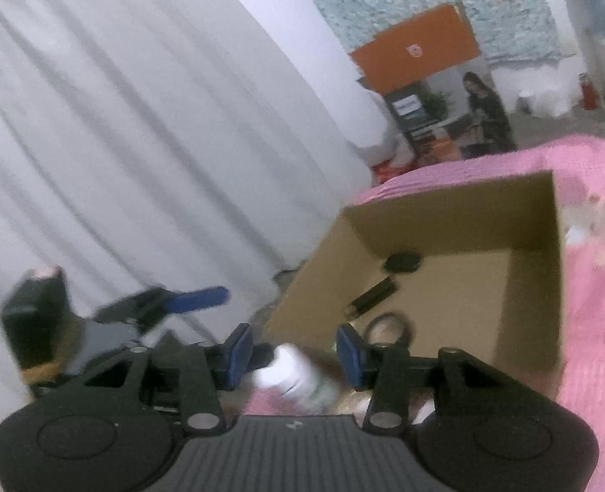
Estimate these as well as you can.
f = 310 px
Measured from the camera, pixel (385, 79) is 0.992 m away.
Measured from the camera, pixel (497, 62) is 1.202 m away.
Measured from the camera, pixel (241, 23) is 1.181 m away.
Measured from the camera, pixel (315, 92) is 1.368 m away.
